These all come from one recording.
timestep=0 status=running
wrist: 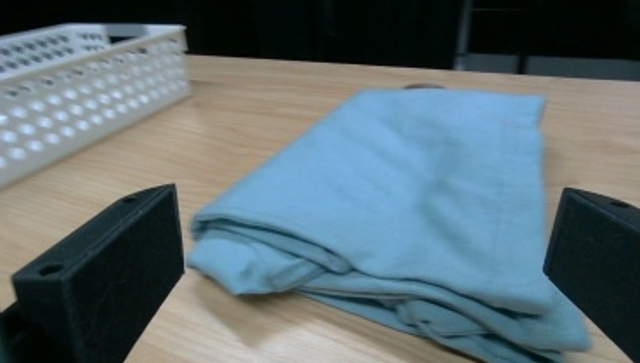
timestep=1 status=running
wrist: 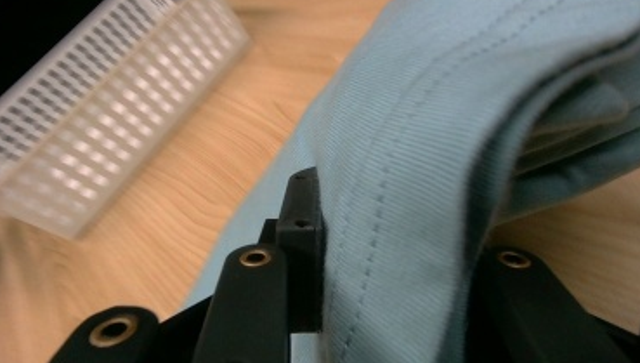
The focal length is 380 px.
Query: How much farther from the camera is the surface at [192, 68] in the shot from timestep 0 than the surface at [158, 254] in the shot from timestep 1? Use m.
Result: 0.327 m
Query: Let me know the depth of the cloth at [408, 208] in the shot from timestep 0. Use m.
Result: about 0.207 m
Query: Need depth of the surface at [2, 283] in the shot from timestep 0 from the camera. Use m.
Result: about 0.215 m
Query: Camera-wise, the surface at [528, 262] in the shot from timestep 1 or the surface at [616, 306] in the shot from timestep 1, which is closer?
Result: the surface at [528, 262] in the shot from timestep 1
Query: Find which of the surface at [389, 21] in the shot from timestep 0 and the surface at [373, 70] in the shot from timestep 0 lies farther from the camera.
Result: the surface at [389, 21] in the shot from timestep 0
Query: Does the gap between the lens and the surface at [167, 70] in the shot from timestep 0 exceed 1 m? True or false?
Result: false
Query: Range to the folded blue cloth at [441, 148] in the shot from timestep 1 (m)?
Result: about 0.060 m
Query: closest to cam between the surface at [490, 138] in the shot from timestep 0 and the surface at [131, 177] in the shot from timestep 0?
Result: the surface at [490, 138] in the shot from timestep 0
